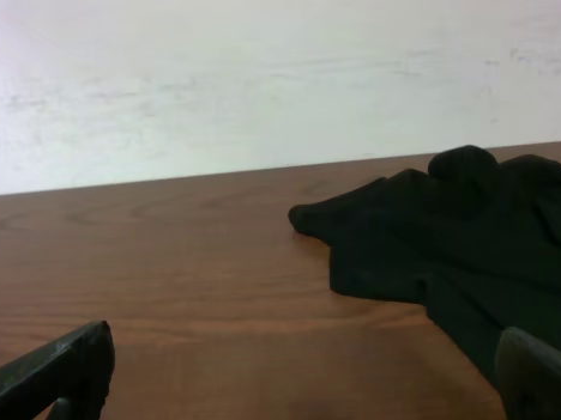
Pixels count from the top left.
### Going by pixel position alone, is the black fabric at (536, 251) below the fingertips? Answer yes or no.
No

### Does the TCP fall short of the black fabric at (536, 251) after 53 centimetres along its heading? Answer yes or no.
No

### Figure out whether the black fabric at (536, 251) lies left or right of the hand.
right

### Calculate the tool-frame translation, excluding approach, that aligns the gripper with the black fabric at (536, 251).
Right: 20.6 centimetres and down: 10.4 centimetres

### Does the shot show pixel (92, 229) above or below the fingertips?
Above

